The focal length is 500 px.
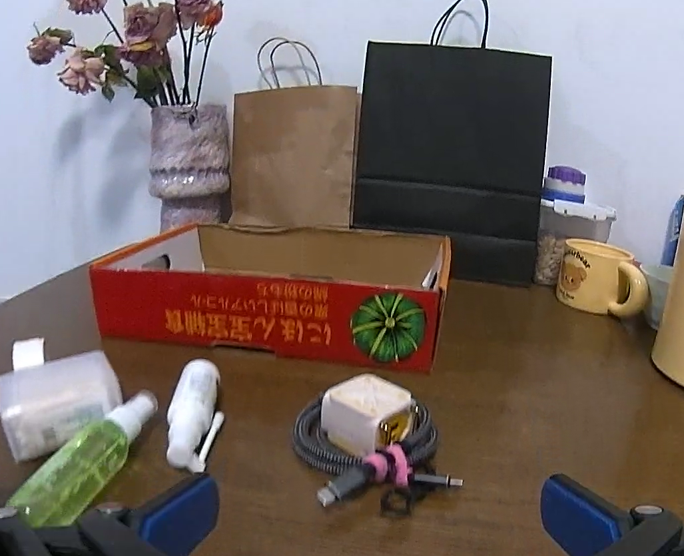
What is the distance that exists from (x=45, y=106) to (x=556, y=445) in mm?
1103

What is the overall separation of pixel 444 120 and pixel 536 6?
0.27 meters

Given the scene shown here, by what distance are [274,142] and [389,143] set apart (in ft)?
0.63

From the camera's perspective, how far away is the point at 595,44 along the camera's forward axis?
2.112 feet

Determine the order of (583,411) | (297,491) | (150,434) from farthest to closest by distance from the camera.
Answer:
(583,411) > (150,434) > (297,491)

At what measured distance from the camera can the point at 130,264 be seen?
49.7 cm

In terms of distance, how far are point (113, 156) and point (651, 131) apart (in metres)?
0.95

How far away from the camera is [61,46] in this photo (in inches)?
26.95

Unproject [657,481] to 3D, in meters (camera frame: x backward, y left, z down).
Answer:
(-0.248, -0.200, 0.122)

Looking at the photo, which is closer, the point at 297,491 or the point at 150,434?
the point at 297,491

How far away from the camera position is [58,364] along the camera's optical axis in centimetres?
29.8

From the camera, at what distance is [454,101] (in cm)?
62.2

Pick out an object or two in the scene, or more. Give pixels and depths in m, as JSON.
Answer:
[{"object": "red box", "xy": [268, 317], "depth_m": 0.403}, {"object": "brown wooden table", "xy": [547, 413], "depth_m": 0.332}]

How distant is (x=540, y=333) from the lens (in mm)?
482

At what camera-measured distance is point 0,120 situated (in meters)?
0.92

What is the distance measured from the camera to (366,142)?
66.3 centimetres

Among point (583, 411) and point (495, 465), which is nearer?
point (495, 465)

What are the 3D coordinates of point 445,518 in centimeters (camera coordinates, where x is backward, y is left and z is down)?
(-22.9, -5.2, 12.3)
